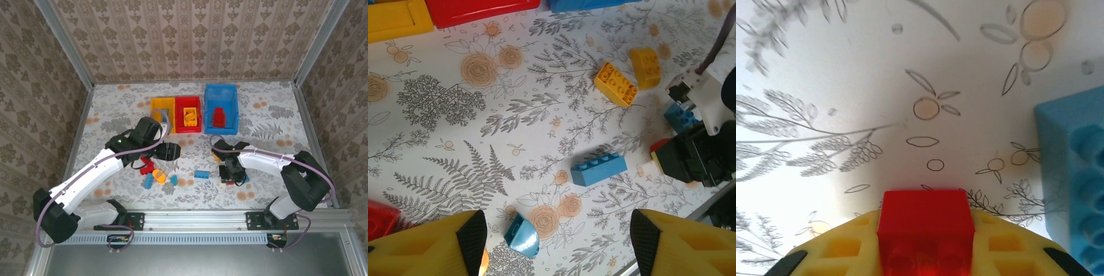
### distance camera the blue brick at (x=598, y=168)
26.8 cm

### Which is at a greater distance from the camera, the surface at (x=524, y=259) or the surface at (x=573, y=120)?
The surface at (x=573, y=120)

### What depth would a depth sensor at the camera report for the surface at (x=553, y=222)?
27.5 cm

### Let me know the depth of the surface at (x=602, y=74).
29.9 cm

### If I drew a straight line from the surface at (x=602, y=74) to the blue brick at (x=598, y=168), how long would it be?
12.6 cm

